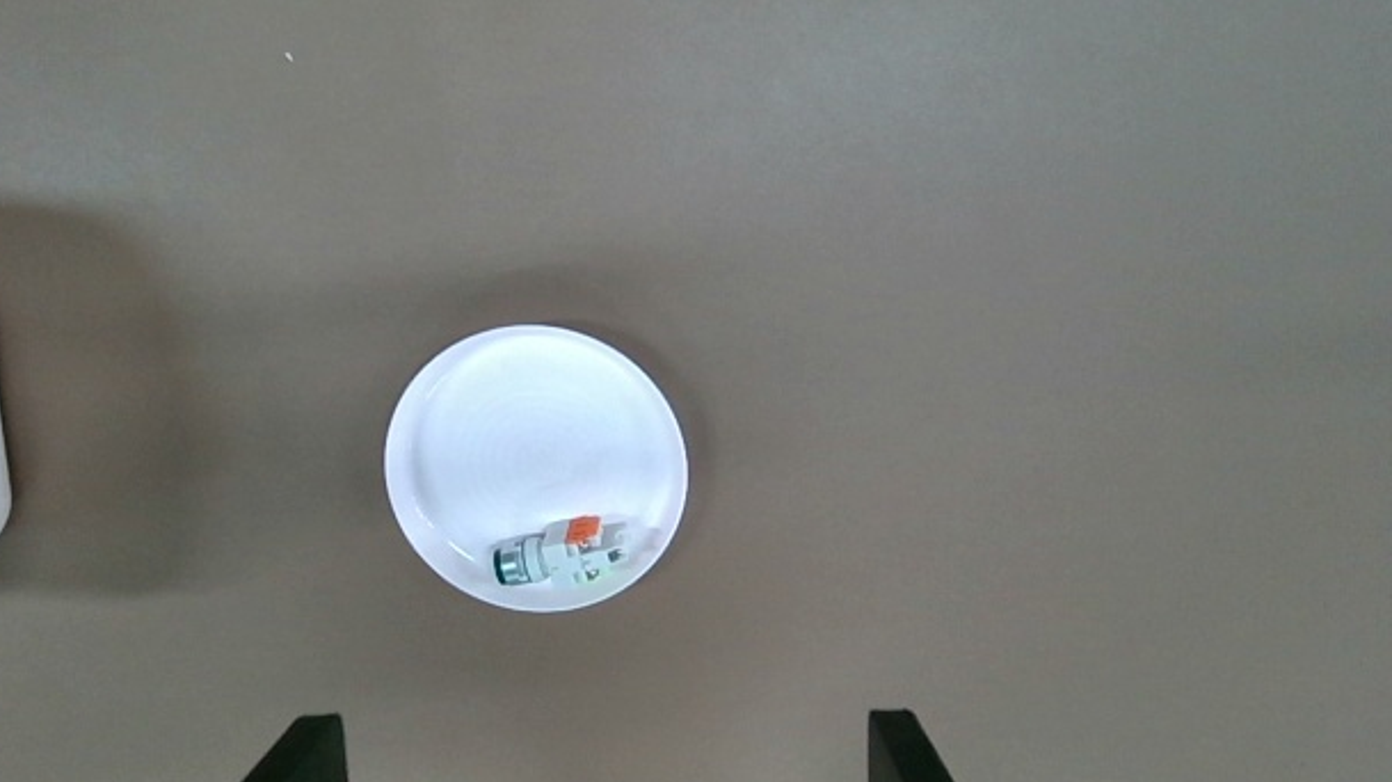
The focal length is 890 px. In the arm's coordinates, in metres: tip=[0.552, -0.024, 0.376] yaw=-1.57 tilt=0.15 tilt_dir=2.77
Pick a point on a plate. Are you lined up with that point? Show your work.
Plate: at (531, 428)
Going straight down, the gripper lands at: (675, 341)
Error right in the image: about -0.089 m
Error up in the image: about -0.052 m
Image right, in the arm's axes = (cos(yaw), sin(yaw)) = (cos(-1.57), sin(-1.57)) = (0.001, -1.000)
Image up, in the arm's axes = (-sin(yaw), cos(yaw)) = (1.000, 0.001)
Move = error right * image right + error up * image up = -0.089 * (0.001, -1.000) + (-0.052) * (1.000, 0.001) = (-0.052, 0.089) m
Target = tip + move = (0.552, -0.024) + (-0.052, 0.089) = (0.500, 0.065) m
Length of the move = sqrt((-0.052)^2 + 0.089^2) = 0.103 m
Lined up (within 0.02 m)? 0.103 >= 0.02, so no
